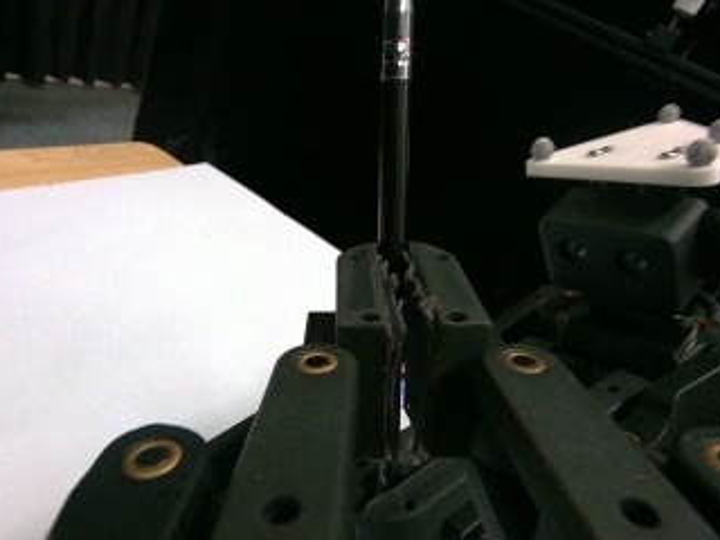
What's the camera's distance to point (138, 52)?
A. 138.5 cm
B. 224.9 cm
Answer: B
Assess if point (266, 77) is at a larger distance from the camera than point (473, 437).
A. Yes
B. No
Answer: A
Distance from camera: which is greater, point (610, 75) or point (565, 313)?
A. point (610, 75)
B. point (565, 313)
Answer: A
